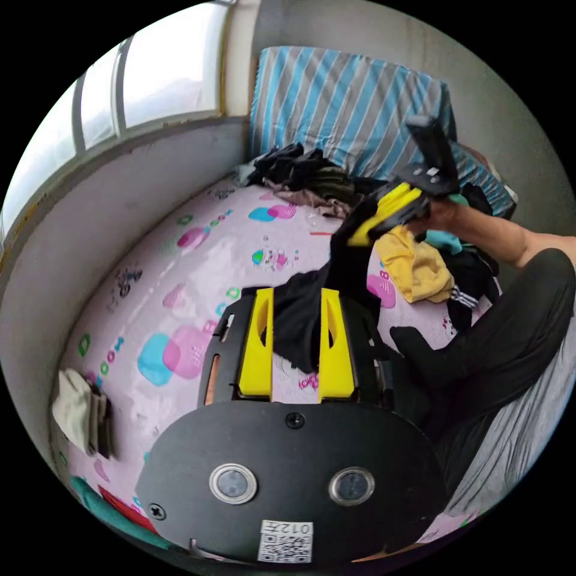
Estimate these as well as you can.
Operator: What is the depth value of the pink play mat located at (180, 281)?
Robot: Close to 18.9 inches.
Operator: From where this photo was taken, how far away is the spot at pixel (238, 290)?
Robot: The camera is 19.0 inches from the spot at pixel (238, 290).
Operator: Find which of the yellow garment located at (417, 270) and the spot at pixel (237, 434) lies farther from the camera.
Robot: The yellow garment located at (417, 270), I'd say.
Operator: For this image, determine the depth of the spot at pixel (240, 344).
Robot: It's 3.1 inches away.
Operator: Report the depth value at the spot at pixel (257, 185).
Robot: I'd estimate 36.0 inches.
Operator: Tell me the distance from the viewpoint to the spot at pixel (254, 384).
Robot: Somewhere near 2.5 inches.
